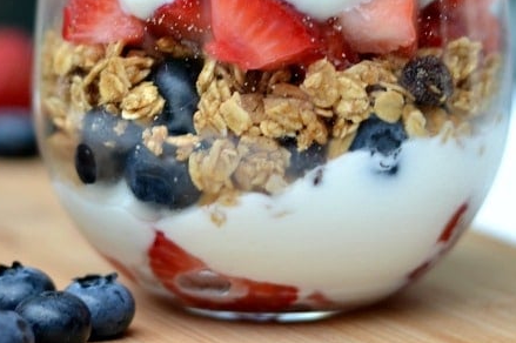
Quick one: depth of the point at (195, 132) in mm? Answer in JSON. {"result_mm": 422}
Quick one: depth of the cut strawberry half seen at (213, 283) in mm? Answer in JSON. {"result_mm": 438}
Quick one: depth of the point at (185, 214) in mm? Answer in JSON. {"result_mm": 428}
Quick one: depth of the point at (259, 328) in mm? Answer in JSON. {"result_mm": 438}
Quick one: depth of the point at (342, 270) in mm? Answer in JSON. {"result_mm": 434}
Between the cut strawberry half seen at (213, 283) and the point at (195, 132), how far is it in mm? Answer in JSON. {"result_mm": 34}
What is the true 3D distance from the point at (185, 214) to the point at (342, 270) in mm? Answer in JSON. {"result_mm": 32}
